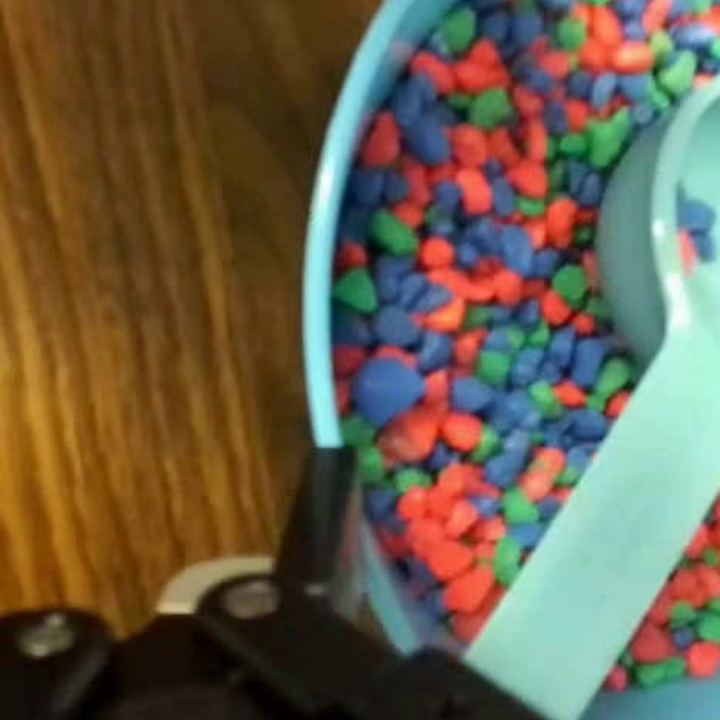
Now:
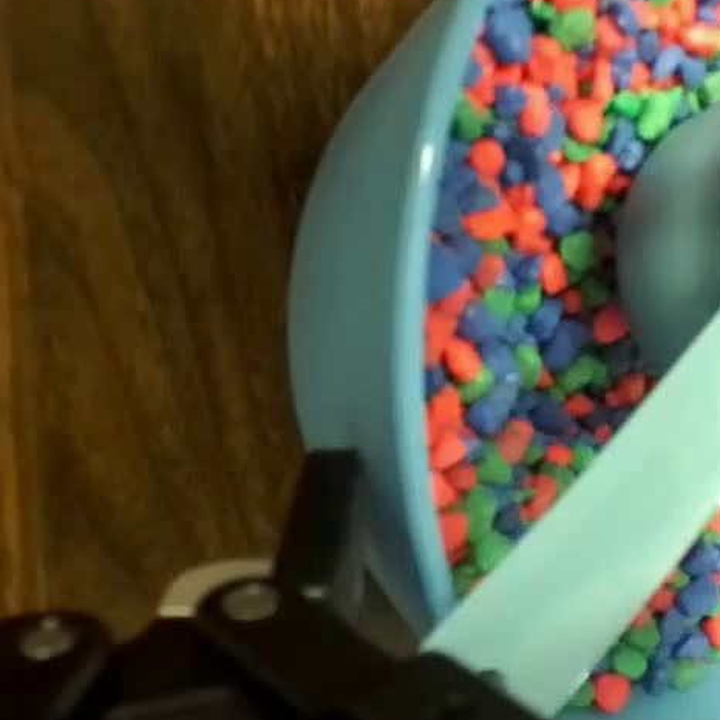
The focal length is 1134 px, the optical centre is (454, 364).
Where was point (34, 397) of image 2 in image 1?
[245, 336]
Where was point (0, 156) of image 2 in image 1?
[201, 156]
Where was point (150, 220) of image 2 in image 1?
hidden
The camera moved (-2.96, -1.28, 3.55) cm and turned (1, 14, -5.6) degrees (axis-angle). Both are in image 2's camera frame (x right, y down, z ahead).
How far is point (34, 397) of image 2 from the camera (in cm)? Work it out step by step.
Match in image 1: (245, 336)
Lens distortion: small
Corrected for the turn = (245, 336) rotated by (-1, -14, 5.6) degrees = (-58, 318)
Shift in x = -58 − 34 = -92 px
Pixels from centre = -58 − 454 = -512 px
Depth = (focal length × move right − pixels from centre × move ahead) / shift = (1134 × (-2.96) − (-512) × 3.55) / (-92) = (-3356.64 − (-1817.6)) / (-92) = -1539.04 / (-92) = 16.7 cm
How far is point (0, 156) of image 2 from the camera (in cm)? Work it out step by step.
Match in image 1: (201, 156)
Lens distortion: small
Corrected for the turn = (201, 156) rotated by (-1, -14, 5.6) degrees = (-88, 119)
Shift in x = -88 − 0 = -88 px
Pixels from centre = -88 − 454 = -542 px
Depth = (focal length × move right − pixels from centre × move ahead) / shift = (1134 × (-2.96) − (-542) × 3.55) / (-88) = (-3356.64 − (-1924.1)) / (-88) = -1432.54 / (-88) = 16.3 cm
